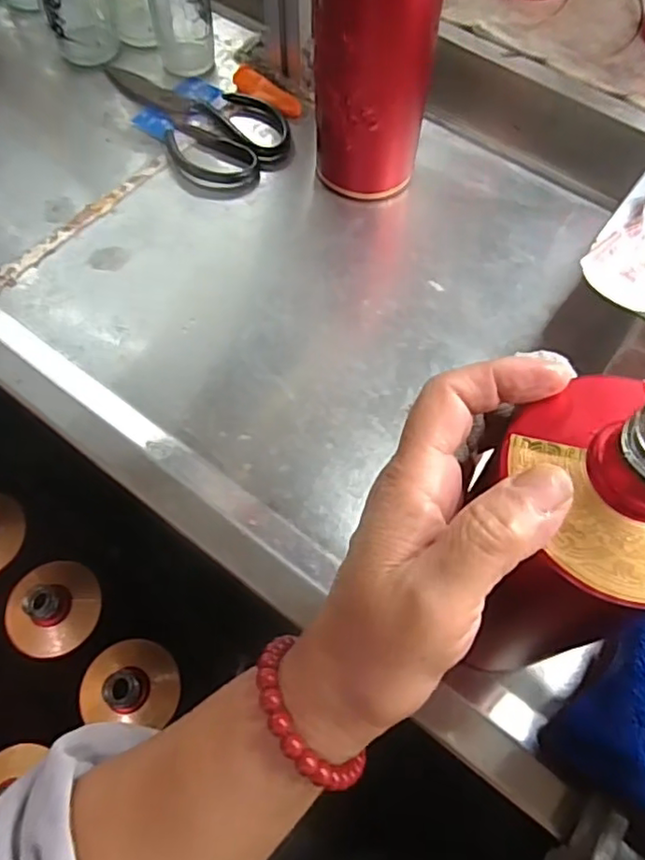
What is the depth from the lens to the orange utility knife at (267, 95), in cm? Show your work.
Edges: (233, 74), (302, 111)
Actual span parallel to the image plane ≈ 7.2 cm
Apparent span = √((302 - 233)² + (111 - 74)²) = 78 px
Focal length ≈ 610 px
Depth = focal length × actual span / apparent span = 610 × 7.2 / 78 = 56.3 cm
